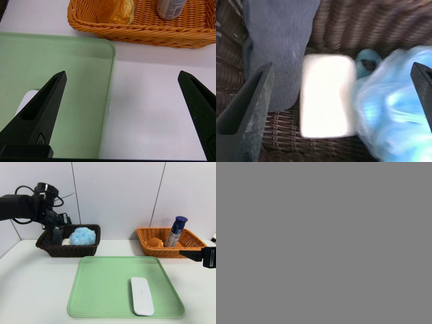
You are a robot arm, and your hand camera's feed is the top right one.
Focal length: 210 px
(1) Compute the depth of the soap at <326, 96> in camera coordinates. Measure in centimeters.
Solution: About 24.9 centimetres
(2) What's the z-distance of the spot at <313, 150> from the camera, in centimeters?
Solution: About 24.4 centimetres
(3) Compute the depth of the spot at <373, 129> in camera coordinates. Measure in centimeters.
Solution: About 19.0 centimetres
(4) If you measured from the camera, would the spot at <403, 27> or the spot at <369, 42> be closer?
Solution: The spot at <403, 27>
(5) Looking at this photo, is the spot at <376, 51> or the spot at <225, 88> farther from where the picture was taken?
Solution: The spot at <376, 51>
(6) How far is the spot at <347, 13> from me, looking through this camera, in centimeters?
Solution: About 19.6 centimetres
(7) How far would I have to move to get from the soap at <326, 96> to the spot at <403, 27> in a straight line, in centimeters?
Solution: About 11.3 centimetres
